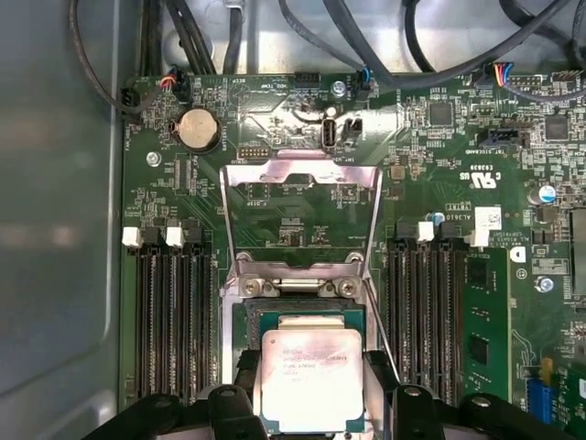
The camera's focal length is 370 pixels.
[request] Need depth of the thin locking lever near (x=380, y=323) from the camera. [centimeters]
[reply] about 17.6 cm
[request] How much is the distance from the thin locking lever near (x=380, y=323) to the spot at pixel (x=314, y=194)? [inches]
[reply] about 2.8 in
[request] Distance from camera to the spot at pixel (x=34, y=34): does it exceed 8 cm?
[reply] yes
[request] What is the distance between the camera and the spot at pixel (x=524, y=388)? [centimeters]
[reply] about 17.5 cm
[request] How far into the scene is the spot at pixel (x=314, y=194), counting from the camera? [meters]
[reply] about 0.182 m
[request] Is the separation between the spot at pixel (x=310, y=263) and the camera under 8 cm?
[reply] no
